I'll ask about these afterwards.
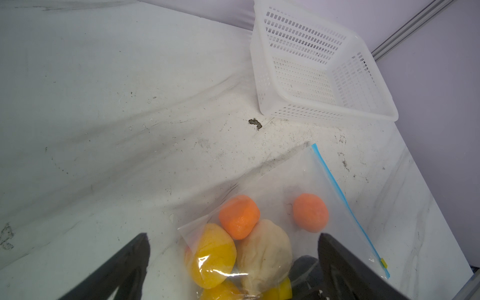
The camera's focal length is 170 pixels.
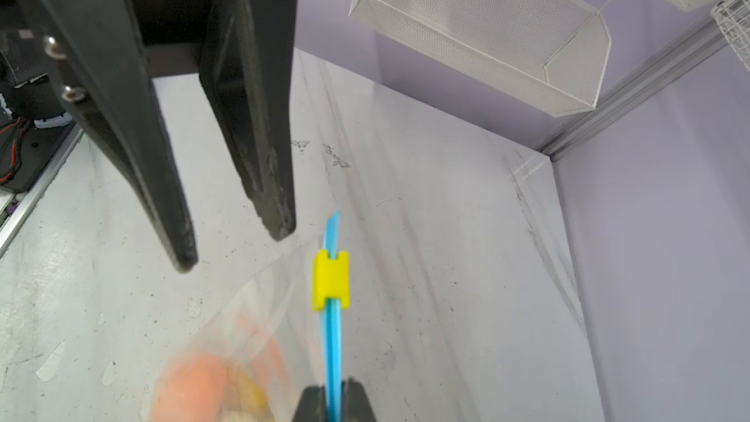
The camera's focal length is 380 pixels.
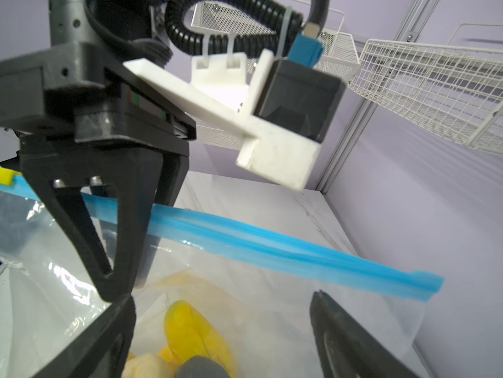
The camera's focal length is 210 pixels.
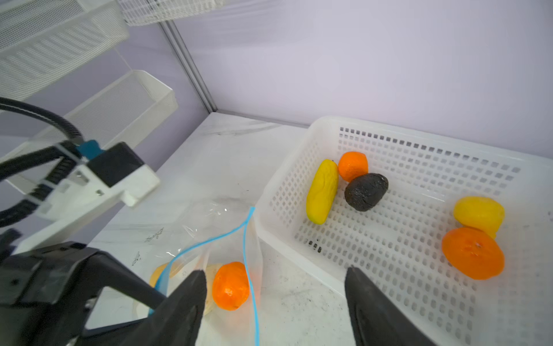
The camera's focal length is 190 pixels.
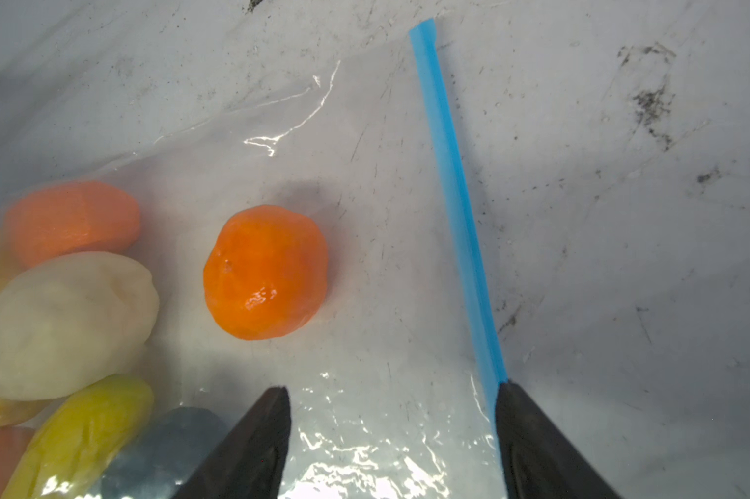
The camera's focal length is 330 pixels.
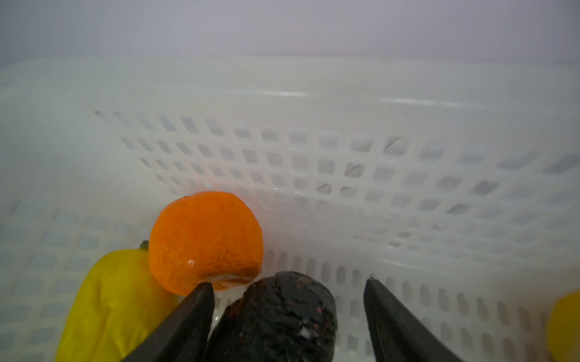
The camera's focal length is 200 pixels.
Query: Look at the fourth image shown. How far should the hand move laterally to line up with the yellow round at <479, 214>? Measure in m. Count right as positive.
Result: 0.295
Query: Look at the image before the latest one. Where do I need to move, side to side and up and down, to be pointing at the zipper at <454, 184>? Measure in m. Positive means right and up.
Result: 0.035, 0.024
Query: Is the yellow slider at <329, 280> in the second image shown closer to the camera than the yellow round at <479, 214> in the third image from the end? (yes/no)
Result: Yes.
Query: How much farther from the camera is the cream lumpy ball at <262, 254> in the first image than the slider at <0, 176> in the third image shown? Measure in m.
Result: 0.067
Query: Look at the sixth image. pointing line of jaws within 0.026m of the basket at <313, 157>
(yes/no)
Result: No.
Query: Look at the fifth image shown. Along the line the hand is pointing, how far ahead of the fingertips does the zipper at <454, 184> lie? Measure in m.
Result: 0.094
